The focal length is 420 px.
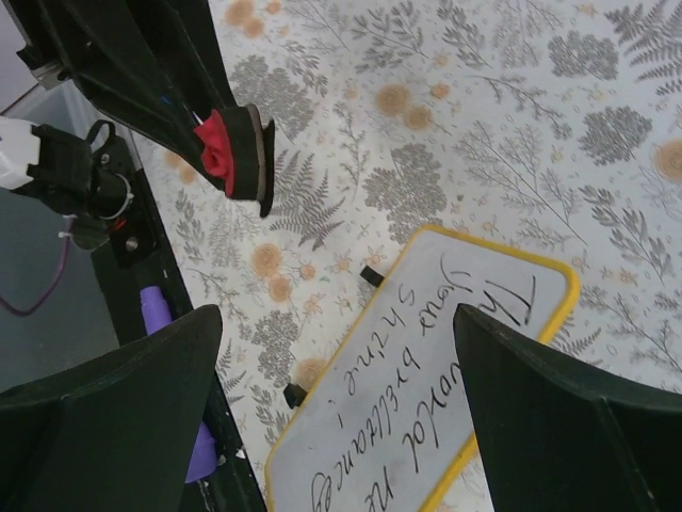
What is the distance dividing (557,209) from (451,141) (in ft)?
0.43

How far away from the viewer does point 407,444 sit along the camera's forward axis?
0.28m

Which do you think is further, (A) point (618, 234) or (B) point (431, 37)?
(B) point (431, 37)

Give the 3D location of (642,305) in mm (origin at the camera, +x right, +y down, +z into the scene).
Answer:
(268, 40, 369)

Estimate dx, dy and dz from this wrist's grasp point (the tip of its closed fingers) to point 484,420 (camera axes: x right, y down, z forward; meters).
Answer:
(0.042, 0.026, -0.032)

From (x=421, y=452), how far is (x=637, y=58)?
42.6 centimetres

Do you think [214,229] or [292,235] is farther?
[214,229]

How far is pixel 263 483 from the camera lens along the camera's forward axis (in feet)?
1.48

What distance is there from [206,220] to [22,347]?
35.4 cm

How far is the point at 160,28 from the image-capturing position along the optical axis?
185 mm

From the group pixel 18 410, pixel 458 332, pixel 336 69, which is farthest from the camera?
pixel 336 69

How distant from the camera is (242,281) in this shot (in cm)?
50.7

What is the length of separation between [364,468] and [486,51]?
43.6cm

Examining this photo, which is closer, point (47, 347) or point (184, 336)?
point (184, 336)

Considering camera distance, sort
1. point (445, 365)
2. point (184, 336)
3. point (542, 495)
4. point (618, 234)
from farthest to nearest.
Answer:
point (618, 234) > point (445, 365) > point (184, 336) > point (542, 495)

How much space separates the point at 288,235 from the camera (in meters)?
0.50

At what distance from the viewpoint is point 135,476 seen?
8.8 cm

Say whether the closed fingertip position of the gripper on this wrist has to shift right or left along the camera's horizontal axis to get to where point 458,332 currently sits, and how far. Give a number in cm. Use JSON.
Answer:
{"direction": "right", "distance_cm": 4.2}

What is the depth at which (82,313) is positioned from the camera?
0.58 meters

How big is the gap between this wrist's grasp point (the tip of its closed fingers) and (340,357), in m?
0.28

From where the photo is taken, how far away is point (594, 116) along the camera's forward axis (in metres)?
0.41

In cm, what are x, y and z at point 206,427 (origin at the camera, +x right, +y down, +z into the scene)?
(-15.4, 19.0, 47.5)

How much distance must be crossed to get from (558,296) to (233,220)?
39.5 cm

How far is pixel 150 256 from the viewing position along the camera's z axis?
0.56 m

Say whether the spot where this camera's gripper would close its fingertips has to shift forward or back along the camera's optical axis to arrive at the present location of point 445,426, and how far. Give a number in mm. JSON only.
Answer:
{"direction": "forward", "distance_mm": 106}

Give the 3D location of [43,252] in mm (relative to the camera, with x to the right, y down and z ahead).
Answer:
(-455, -13, 632)

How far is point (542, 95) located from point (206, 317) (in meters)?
0.43
